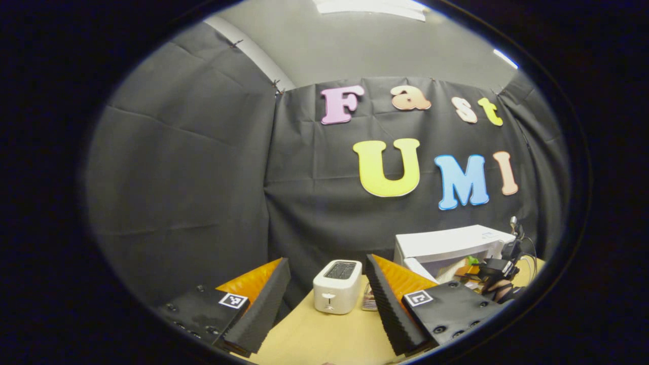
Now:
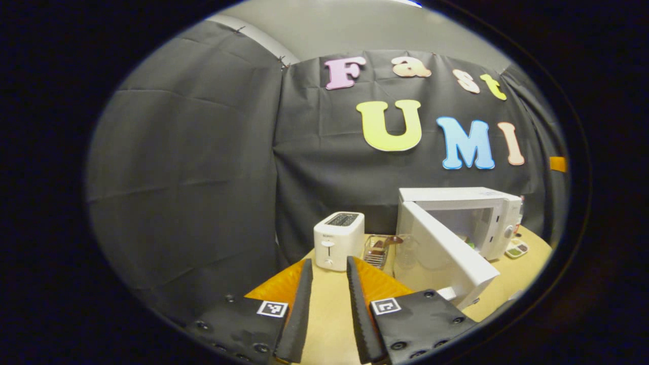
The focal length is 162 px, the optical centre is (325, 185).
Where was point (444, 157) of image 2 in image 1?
[440, 199]
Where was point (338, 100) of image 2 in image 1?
[334, 137]
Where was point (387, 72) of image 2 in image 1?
[386, 104]
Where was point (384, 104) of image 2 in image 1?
[382, 144]
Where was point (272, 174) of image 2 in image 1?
[264, 218]
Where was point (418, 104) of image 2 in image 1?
[416, 143]
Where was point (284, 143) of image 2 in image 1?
[276, 184]
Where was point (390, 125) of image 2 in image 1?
[388, 168]
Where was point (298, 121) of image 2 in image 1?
[292, 160]
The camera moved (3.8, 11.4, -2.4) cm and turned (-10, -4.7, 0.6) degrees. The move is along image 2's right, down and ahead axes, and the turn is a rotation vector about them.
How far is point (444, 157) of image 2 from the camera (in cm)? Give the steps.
Match in image 1: (440, 199)
Lens distortion: too large to triangulate
Estimated depth ≈ 63.7 cm
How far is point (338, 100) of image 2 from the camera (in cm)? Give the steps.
Match in image 1: (334, 137)
Lens distortion: too large to triangulate
Estimated depth ≈ 80.8 cm
